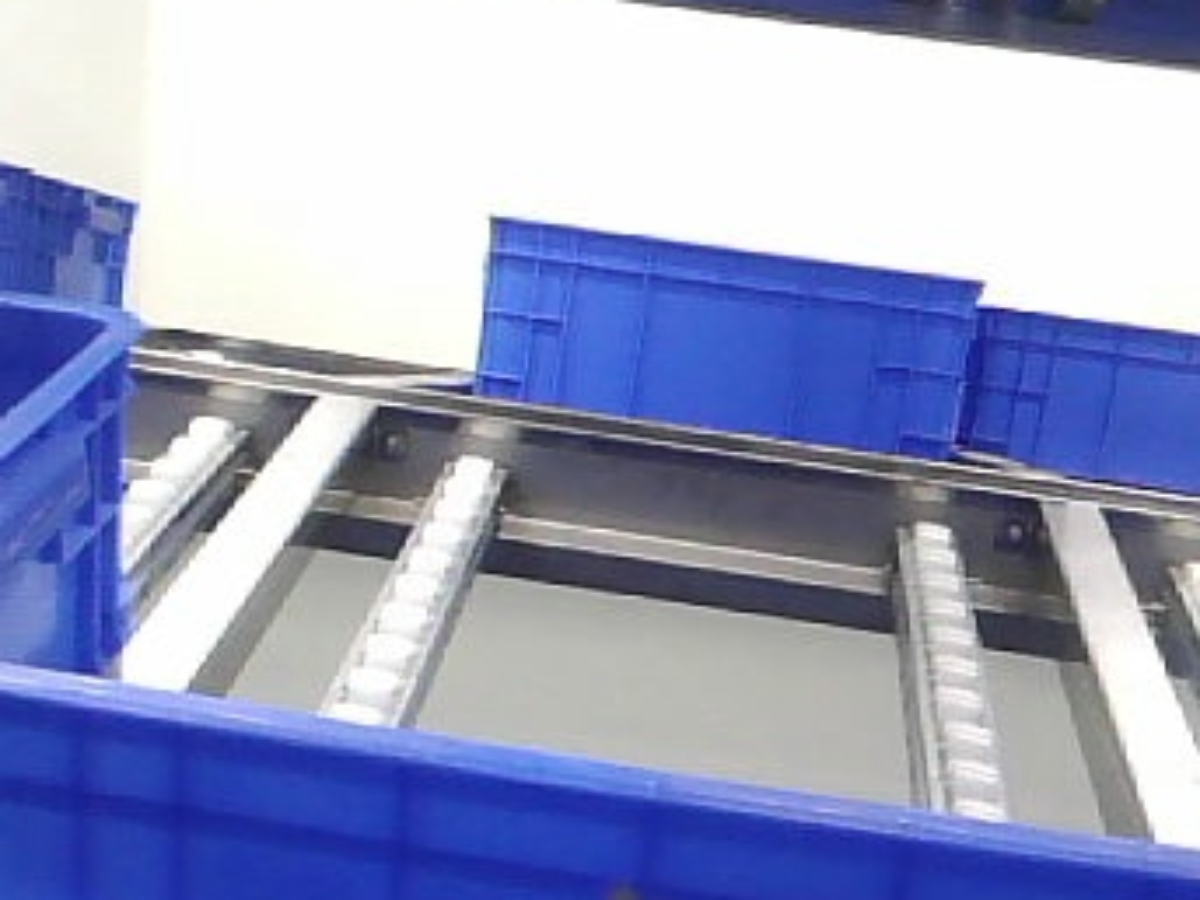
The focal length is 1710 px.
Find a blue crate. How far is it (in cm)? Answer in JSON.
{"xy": [708, 337], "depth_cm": 138.5}
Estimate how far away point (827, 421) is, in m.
1.40
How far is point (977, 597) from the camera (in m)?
1.07
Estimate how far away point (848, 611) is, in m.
1.08
